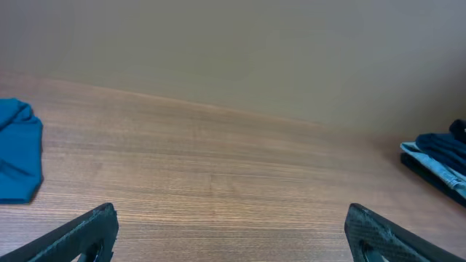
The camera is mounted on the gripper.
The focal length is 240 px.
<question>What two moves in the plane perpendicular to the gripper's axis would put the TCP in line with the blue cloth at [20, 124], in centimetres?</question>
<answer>32.7 centimetres left, 7.6 centimetres down.</answer>
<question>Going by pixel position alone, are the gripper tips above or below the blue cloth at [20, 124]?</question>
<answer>Below.</answer>
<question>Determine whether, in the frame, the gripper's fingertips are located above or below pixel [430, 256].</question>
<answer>Above.</answer>
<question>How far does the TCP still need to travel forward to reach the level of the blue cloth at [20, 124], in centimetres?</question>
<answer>25.5 centimetres.</answer>
